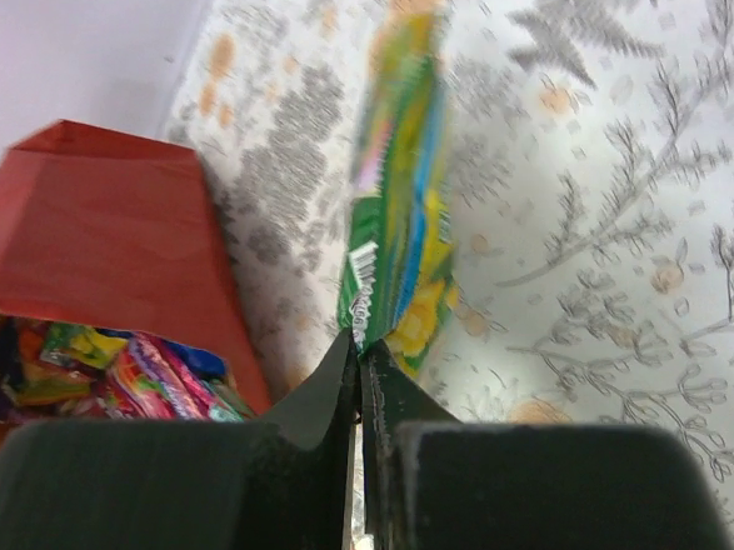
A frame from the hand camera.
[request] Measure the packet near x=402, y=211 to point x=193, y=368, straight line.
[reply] About 12.1 in, straight-line.
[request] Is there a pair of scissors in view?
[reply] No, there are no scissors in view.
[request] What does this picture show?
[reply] A dark gripper holds a colourful wrapper above a pale surface with a plant pattern, next to a red container of bright wrappers.
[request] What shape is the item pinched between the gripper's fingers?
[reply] It is long and narrow.
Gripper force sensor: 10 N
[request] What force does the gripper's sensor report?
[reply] The gripper's force sensor reports 10 N.
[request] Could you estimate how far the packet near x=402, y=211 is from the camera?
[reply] Roughly 5.4 in from the viewpoint.
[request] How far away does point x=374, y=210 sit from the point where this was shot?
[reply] The camera is 5.3 in from point x=374, y=210.
